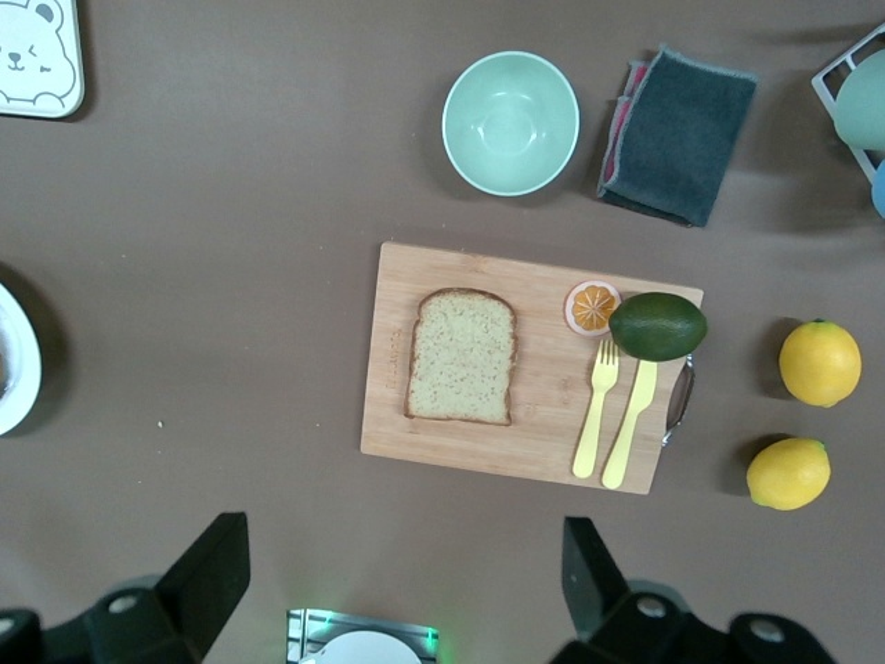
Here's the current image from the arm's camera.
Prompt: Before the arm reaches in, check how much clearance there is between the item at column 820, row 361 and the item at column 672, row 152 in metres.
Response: 0.142

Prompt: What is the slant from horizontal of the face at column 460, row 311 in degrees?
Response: 1

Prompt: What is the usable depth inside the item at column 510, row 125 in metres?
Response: 0.037

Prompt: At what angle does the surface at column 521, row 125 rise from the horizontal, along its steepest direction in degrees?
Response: 8

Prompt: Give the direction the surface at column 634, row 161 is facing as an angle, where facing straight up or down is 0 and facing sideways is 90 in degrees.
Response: 33

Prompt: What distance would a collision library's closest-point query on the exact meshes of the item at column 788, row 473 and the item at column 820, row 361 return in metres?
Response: 0.041

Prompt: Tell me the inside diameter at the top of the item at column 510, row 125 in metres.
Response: 0.112

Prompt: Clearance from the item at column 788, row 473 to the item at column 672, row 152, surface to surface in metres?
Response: 0.244

